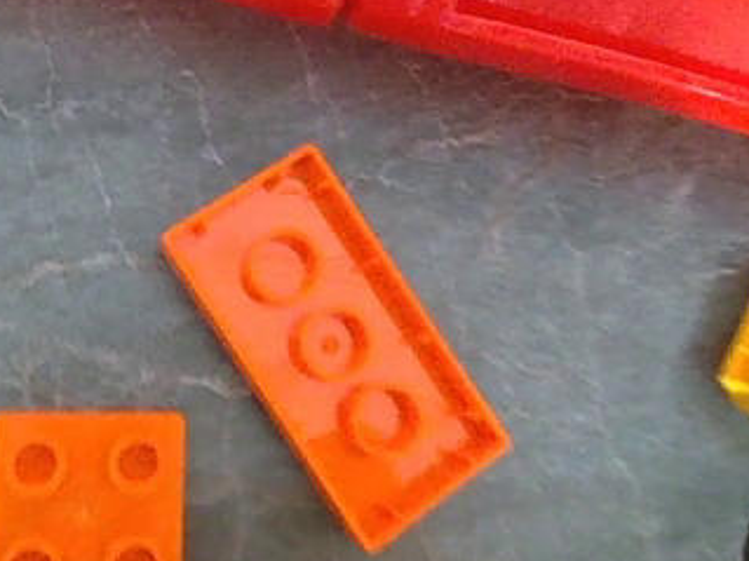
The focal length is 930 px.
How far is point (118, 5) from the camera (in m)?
0.175
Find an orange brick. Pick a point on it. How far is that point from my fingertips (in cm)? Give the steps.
Where the fingertips would meet: at (307, 557), depth ≈ 9.4 cm
Orange brick: at (285, 266), depth ≈ 16.3 cm
Forward = object depth − fingertip depth = 16.3 − 9.4 = 6.9 cm
Right of the fingertips ≈ -0.3 cm
Down from the fingertips ≈ -2.6 cm
Distance = √(forward² + right² + down²) = √(6.9² + (-0.3)² + (-2.6)²) = 7.4 cm
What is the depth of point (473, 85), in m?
0.187
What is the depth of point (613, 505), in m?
0.178
